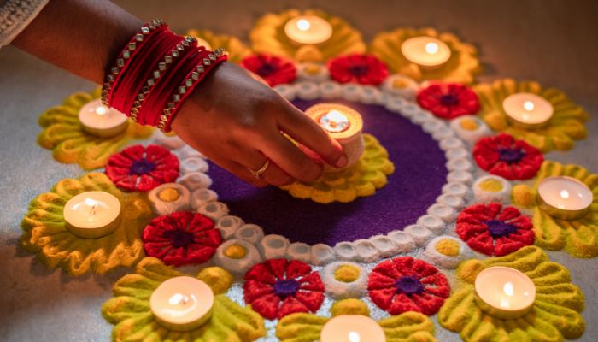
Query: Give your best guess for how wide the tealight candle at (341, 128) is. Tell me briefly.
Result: The tealight candle at (341, 128): about 4 cm.
